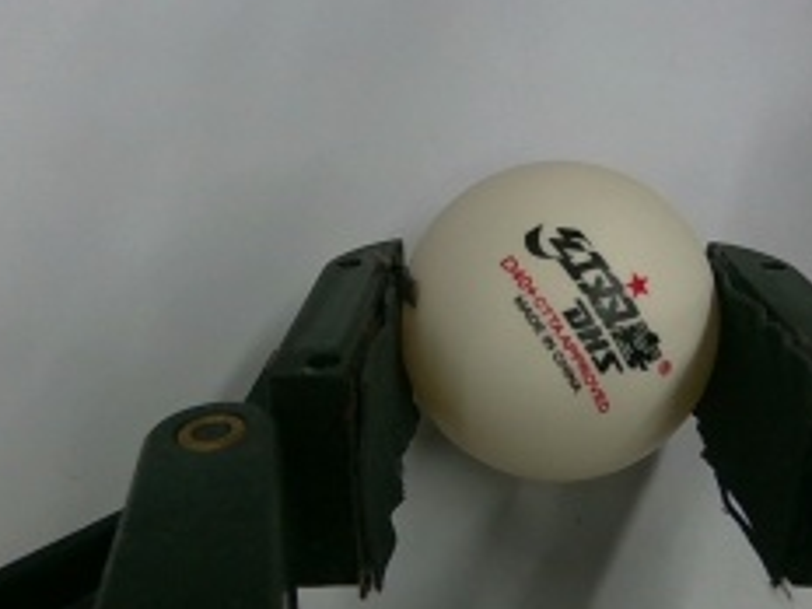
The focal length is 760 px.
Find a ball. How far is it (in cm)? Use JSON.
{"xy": [558, 330], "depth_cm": 6.9}
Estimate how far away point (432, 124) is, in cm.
13.0
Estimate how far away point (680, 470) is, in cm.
11.6
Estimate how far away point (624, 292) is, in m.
0.07
